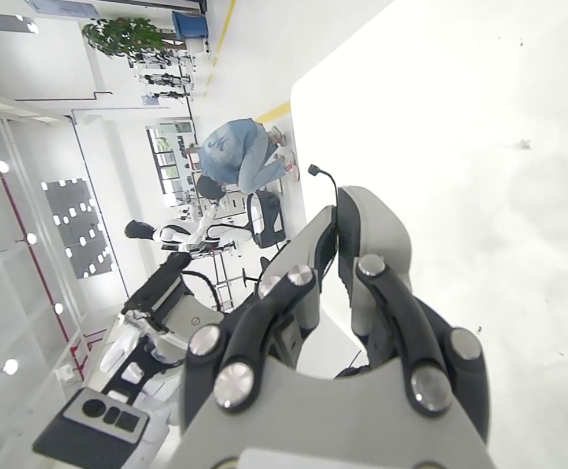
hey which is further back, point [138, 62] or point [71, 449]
Point [138, 62].
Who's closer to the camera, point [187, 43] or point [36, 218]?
Point [187, 43].
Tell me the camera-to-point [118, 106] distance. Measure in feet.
19.2 feet.
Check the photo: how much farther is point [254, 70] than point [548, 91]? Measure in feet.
9.0 feet.
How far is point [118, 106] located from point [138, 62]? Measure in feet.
3.7 feet.
